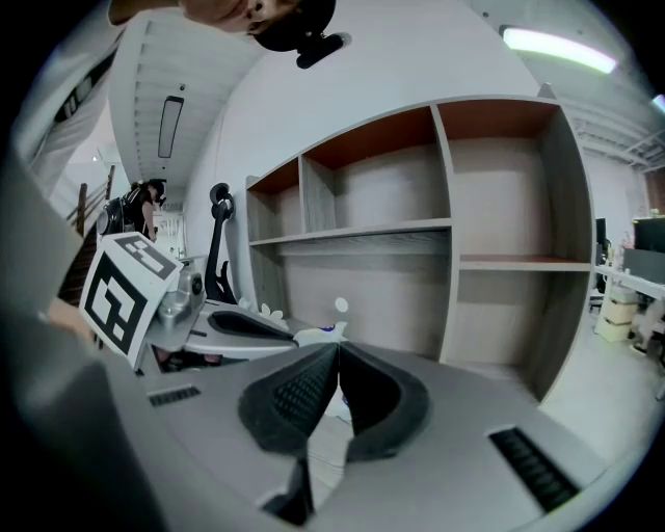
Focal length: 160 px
Q1. Tell me how far it is between the surface at 323,249 and the surface at 363,235. A rough figure will do. Spell it out.
A1. fifteen centimetres

Q2. Between the surface at 363,235 and the surface at 194,194, what's closest to the camera?
A2. the surface at 363,235

Q3. From the camera's point of view, which is nearer: the surface at 230,233 or the surface at 260,291?
A3. the surface at 260,291

Q4. Find the distance between the surface at 323,249 and the camera. A rough figure will do. Spell it out.
A4. forty-nine centimetres

Q5. Of the surface at 260,236 and the surface at 424,161, which sits deeper in the scene?
A5. the surface at 260,236

Q6. What is the true 3D distance from the surface at 260,291 to the surface at 424,161? A rough figure will do. Spell it out.
A6. sixty-nine centimetres

Q7. Estimate the real-world distance between the surface at 194,194 and the surface at 230,233. A rough figure will do. Spell it out.
A7. one hundred ninety-seven centimetres

